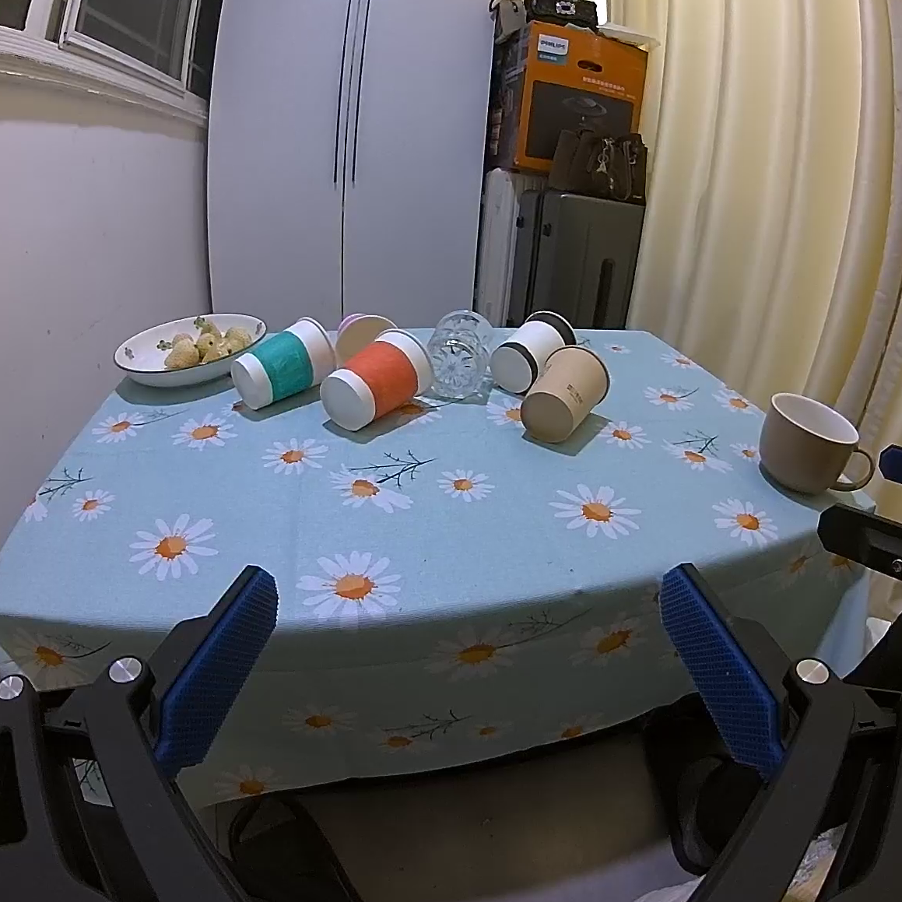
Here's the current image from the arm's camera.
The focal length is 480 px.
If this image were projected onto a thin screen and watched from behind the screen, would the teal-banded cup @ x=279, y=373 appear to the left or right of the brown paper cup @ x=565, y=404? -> right
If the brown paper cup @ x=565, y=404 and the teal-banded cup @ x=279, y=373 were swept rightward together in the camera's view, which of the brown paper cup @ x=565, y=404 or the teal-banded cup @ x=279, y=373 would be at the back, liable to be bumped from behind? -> the teal-banded cup
